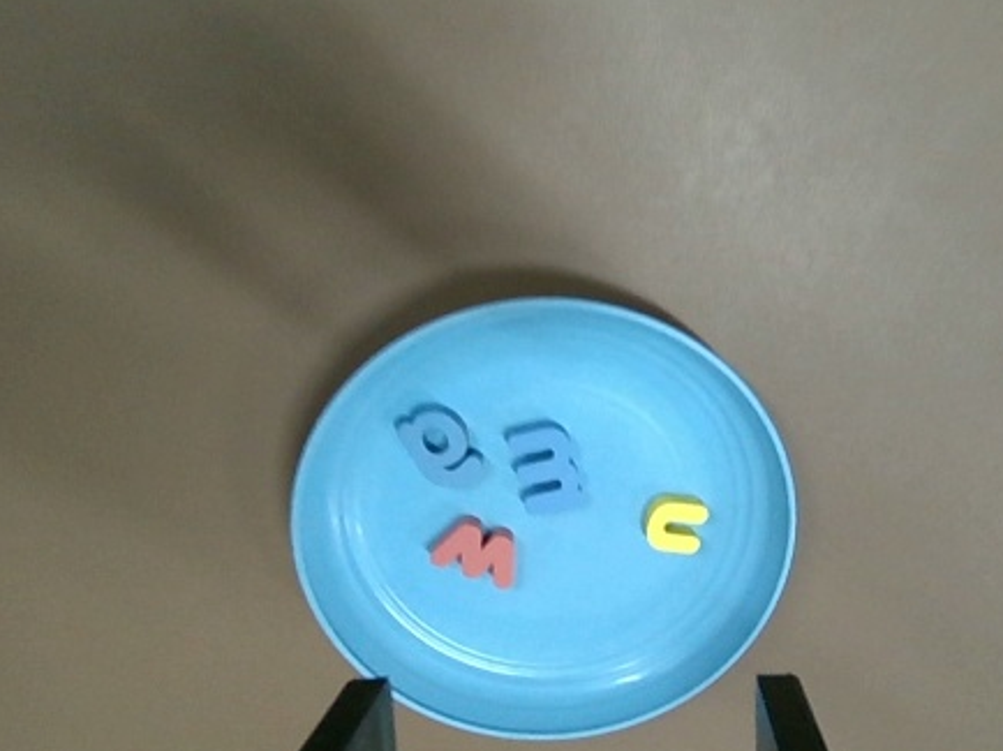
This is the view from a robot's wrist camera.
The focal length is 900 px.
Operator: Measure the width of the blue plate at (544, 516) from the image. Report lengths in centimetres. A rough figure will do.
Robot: 19 cm, roughly.
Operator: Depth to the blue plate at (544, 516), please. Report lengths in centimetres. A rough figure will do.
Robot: The camera is 37 cm from the blue plate at (544, 516).
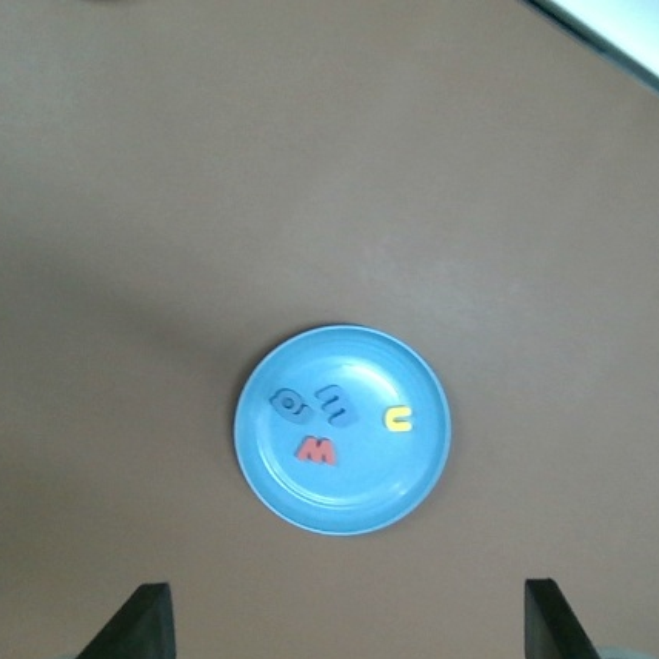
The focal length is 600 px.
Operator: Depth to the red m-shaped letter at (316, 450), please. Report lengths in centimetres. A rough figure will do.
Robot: The camera is 56 cm from the red m-shaped letter at (316, 450).
